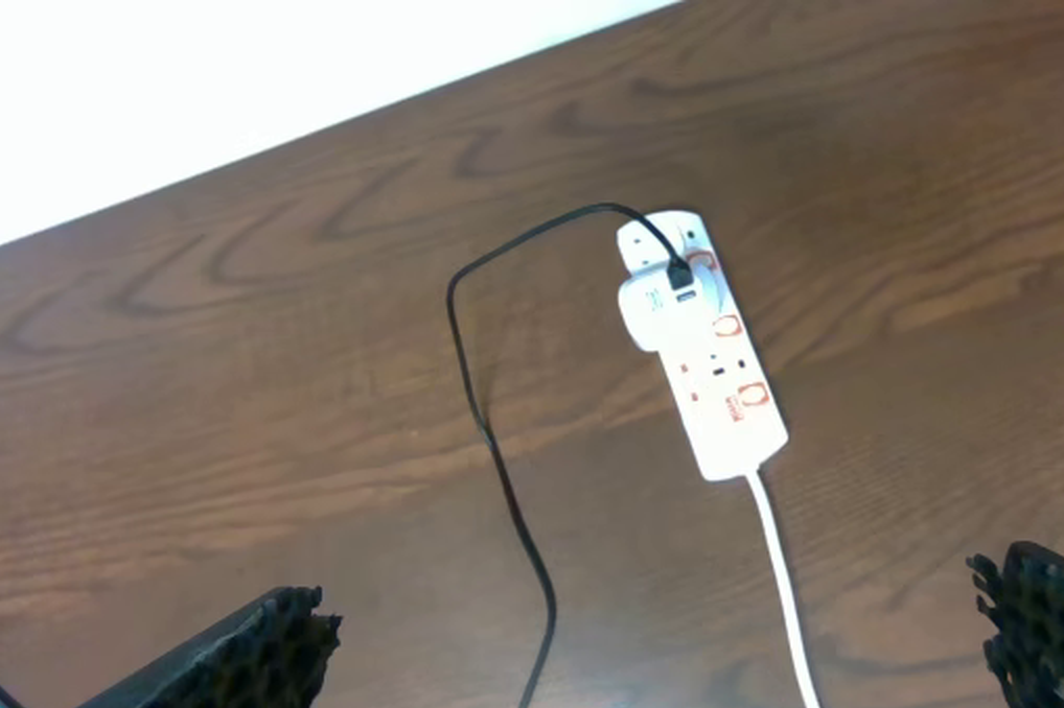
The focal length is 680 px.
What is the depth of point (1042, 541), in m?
0.446
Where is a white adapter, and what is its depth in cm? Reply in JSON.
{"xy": [684, 322], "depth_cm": 46.7}
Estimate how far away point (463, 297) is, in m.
0.551
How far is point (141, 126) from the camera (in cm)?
55.5
